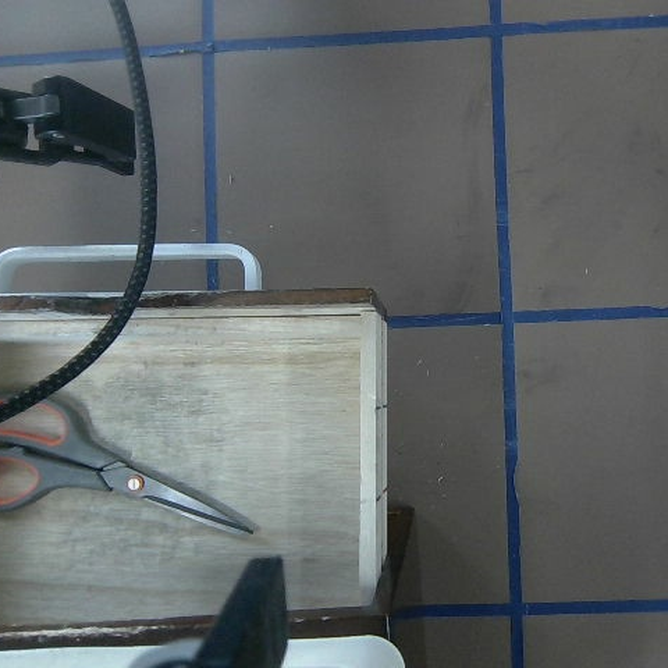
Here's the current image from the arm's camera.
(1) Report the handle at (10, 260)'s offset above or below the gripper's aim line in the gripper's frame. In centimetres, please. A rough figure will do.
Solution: up 8 centimeters
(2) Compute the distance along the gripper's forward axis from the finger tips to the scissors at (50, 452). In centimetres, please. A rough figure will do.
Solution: about 25 centimeters
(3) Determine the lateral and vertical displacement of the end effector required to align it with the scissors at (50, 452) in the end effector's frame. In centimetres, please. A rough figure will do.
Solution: left 26 centimeters / down 4 centimeters
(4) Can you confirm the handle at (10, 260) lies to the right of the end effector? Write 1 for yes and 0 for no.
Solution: 0
